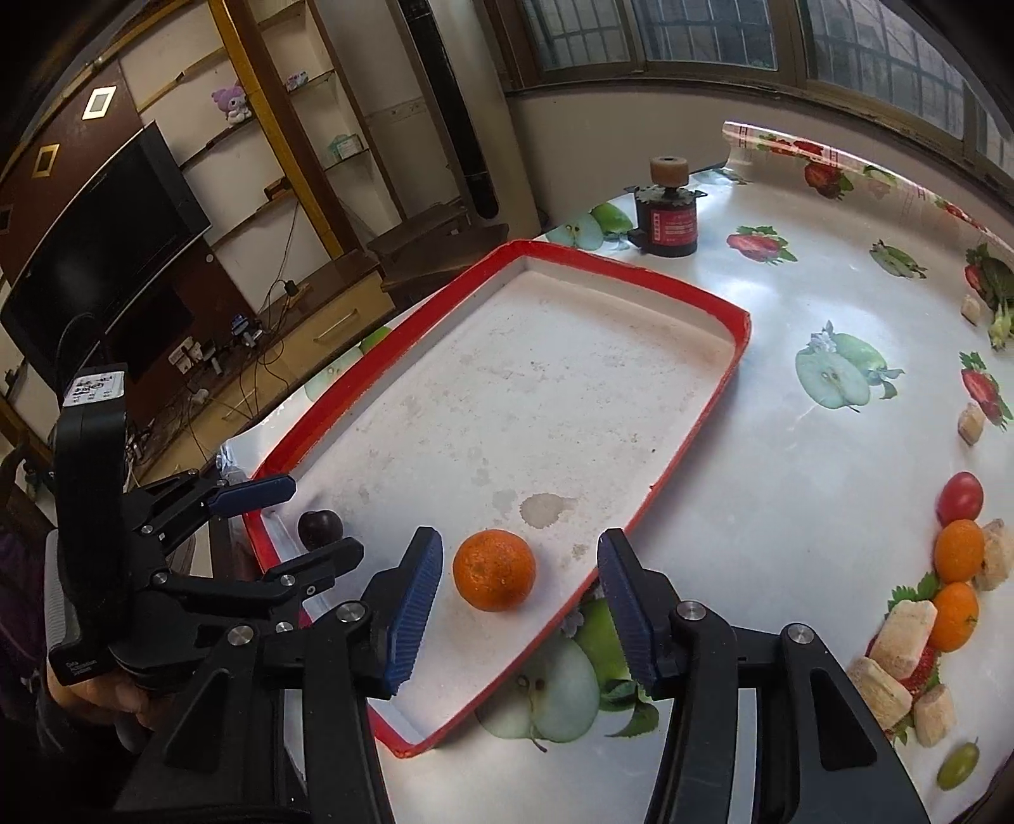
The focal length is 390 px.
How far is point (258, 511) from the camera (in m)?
0.23
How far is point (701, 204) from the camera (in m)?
0.36
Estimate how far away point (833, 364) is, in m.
0.20
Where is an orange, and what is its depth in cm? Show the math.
Pixel: (494, 561)
Endpoints: (452, 570), (535, 570)
Apparent size = 535 − 452 = 83 px
Physical size ≈ 3.5 cm
Depth = focal length × physical size / apparent size = 390 × 3.5 / 83 = 16.4 cm
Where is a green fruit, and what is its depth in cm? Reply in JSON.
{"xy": [829, 379], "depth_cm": 19.5}
